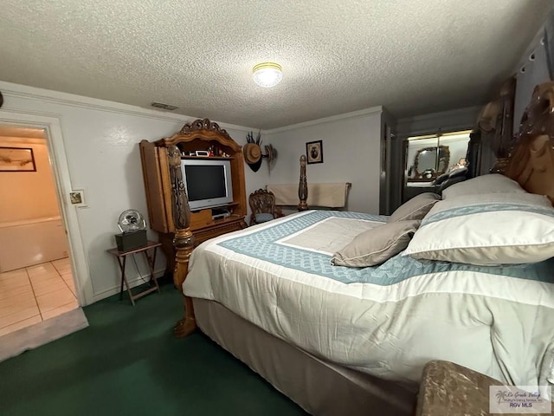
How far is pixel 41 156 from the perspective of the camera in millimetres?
3963

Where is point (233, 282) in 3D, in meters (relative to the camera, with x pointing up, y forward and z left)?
(-0.44, 1.32, 0.26)

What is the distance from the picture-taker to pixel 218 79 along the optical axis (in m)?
1.97

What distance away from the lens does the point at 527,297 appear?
0.70 m

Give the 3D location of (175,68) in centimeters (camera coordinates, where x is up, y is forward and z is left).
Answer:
(109, 174, 80)

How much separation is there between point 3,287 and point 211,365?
3271mm

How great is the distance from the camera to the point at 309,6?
116cm

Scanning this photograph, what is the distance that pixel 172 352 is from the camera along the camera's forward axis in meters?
1.64

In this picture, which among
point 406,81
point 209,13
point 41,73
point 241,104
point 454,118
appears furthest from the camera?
point 454,118

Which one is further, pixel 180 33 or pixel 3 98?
pixel 3 98

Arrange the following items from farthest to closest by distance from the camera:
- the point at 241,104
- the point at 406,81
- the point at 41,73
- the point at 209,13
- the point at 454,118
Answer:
1. the point at 454,118
2. the point at 241,104
3. the point at 406,81
4. the point at 41,73
5. the point at 209,13

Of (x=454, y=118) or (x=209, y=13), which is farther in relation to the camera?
(x=454, y=118)

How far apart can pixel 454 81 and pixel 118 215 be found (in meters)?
3.94

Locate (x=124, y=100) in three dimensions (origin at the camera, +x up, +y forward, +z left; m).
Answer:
(1.15, 2.37, 1.64)

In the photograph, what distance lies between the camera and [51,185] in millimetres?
4141

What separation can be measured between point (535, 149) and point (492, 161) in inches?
97.8

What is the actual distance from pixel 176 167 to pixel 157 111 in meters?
1.64

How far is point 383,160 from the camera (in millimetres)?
3490

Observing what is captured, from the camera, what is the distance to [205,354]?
1602mm

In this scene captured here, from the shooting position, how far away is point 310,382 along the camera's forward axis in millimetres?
1137

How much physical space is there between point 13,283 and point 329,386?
412cm

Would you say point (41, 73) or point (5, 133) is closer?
point (41, 73)

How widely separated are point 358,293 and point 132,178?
2.79 meters
